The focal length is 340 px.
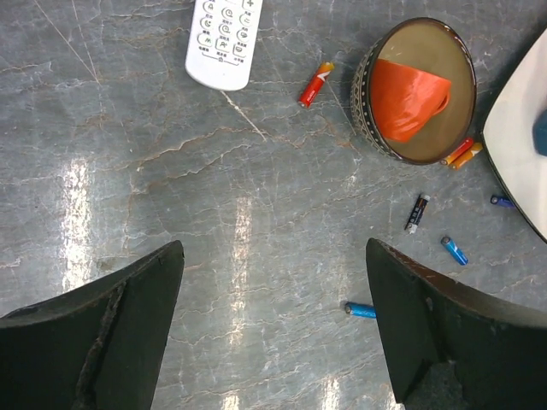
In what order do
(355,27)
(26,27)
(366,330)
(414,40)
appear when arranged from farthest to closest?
(366,330) > (355,27) > (414,40) > (26,27)

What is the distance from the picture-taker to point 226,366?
29.4cm

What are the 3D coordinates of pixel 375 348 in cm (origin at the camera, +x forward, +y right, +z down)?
(35.6, 10.3, 15.2)

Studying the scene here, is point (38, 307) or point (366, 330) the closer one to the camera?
point (38, 307)

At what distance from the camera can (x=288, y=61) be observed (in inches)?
10.94

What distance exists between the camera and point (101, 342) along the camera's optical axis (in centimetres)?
8.2

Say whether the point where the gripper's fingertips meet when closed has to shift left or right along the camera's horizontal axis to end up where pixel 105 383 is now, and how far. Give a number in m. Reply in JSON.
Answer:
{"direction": "left", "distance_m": 0.041}

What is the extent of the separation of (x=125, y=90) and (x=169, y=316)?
177 millimetres

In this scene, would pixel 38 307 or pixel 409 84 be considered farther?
pixel 409 84

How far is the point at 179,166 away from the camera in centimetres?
25.7

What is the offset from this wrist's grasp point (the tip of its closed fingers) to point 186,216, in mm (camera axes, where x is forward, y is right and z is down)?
(115, -70, -11)

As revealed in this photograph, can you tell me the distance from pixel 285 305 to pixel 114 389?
22.9cm

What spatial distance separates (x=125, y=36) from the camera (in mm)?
231

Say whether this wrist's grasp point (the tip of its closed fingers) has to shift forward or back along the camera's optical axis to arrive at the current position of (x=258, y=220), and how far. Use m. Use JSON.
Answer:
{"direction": "forward", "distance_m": 0.138}

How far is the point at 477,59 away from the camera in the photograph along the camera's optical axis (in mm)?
356

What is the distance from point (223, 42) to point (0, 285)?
0.739ft

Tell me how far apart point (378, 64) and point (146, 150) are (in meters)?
0.185

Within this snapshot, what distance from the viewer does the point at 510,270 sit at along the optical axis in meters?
0.426

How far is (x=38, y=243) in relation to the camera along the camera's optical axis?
0.228 m

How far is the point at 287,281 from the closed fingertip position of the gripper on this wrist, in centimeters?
16.4

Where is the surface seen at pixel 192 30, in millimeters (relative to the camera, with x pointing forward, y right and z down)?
(228, -59, -121)

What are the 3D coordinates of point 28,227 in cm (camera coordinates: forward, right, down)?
(22.5, -17.0, 1.5)

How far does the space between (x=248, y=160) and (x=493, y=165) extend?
0.887 feet

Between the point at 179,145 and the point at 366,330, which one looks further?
the point at 366,330

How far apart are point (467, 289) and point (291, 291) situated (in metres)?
0.226

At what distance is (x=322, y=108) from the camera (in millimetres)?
295

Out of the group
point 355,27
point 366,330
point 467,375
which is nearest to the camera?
point 467,375
